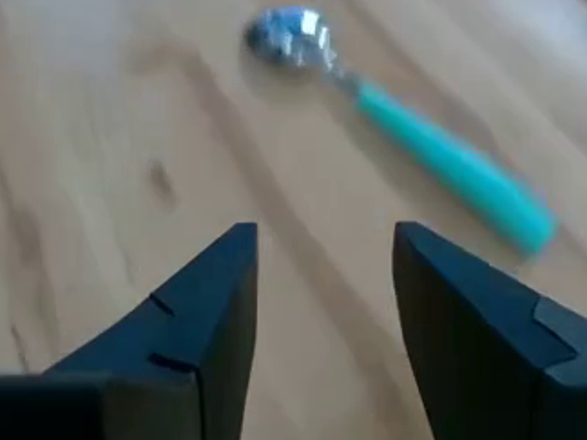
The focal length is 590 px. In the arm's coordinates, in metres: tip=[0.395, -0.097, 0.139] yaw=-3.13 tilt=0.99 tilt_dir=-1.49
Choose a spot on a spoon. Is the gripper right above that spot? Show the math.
Spoon: at (404, 129)
Where the gripper would land: (349, 424)
Gap right in the picture ≈ 0.033 m
Gap up in the picture ≈ 0.127 m
Picture right, in the arm's axes = (cos(yaw), sin(yaw)) = (cos(-3.13), sin(-3.13)) = (-1.000, -0.012)
Picture up, in the arm's axes = (-sin(yaw), cos(yaw)) = (0.012, -1.000)
Move = gap right × picture right + gap up × picture up = 0.033 × (-1.000, -0.012) + 0.127 × (0.012, -1.000) = (-0.031, -0.127) m
Goal = tip + move = (0.395, -0.097) + (-0.031, -0.127) = (0.364, -0.224) m
Distance to move = √((-0.031)² + (-0.127)²) = 0.131 m
Lined up (within 0.02 m)? 0.131 ≥ 0.02, so no
